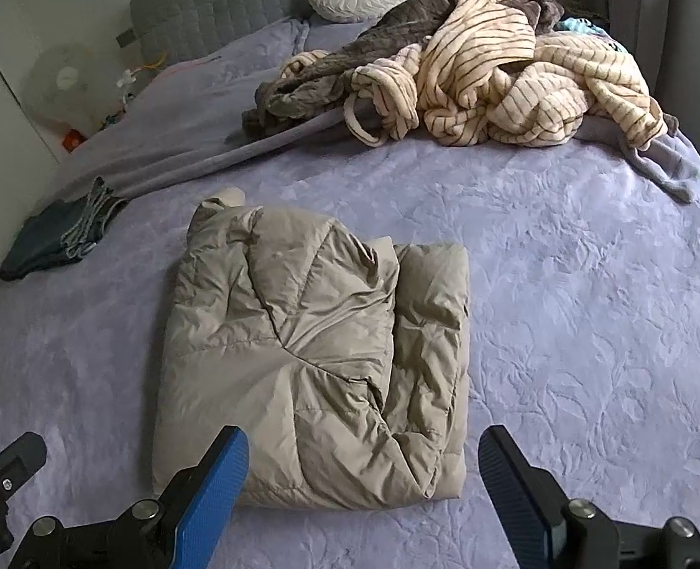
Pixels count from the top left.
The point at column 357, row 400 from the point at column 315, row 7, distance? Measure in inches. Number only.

53.6

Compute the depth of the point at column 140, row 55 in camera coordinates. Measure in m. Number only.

1.356

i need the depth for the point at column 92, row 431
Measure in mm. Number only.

393

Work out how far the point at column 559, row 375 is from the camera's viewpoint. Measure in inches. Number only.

12.5

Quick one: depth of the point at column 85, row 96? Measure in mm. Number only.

1464

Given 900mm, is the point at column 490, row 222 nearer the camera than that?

yep

